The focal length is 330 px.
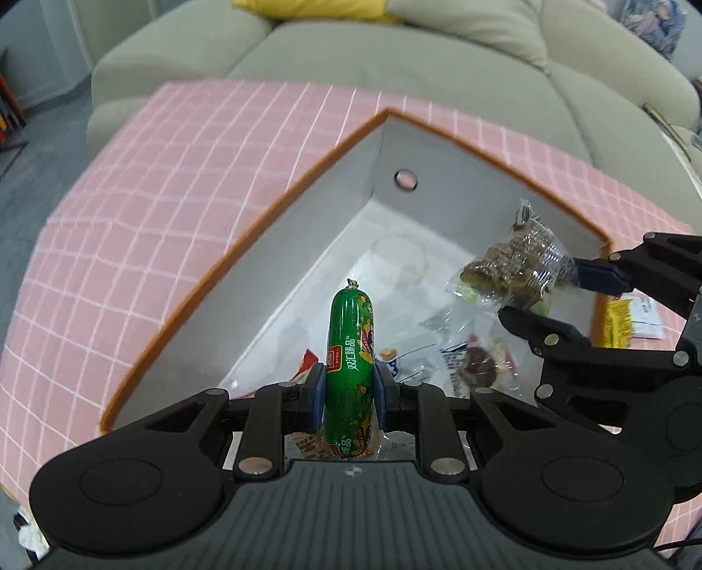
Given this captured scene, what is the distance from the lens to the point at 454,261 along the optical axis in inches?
12.10

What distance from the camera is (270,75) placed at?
468 millimetres

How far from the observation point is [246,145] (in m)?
0.358

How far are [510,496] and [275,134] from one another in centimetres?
42.1

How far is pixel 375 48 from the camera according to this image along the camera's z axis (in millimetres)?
512

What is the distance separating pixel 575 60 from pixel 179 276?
1.259 metres

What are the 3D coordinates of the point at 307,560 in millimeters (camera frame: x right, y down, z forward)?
(-7, 40, 37)

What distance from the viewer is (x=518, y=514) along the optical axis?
0.139 feet

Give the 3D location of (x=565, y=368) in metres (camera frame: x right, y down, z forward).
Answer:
(0.085, 0.030, 0.109)

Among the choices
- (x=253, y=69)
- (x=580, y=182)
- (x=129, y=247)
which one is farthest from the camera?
(x=253, y=69)

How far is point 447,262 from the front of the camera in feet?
1.002

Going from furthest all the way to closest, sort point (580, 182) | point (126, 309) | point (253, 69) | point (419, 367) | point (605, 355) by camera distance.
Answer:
point (253, 69), point (580, 182), point (126, 309), point (419, 367), point (605, 355)

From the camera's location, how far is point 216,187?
0.325m

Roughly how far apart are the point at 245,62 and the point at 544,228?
0.634 metres

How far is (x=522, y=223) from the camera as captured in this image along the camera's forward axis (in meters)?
0.164

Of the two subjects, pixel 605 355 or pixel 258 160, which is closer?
pixel 605 355

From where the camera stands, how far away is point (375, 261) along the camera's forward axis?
0.301 metres

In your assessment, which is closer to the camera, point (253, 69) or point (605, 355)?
point (605, 355)

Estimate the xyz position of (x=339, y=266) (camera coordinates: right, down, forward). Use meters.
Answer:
(-0.012, -0.024, 0.295)

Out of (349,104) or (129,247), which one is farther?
(349,104)

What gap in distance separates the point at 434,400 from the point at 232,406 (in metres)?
0.060

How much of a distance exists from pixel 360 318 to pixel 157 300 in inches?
8.38

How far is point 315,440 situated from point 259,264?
0.367ft
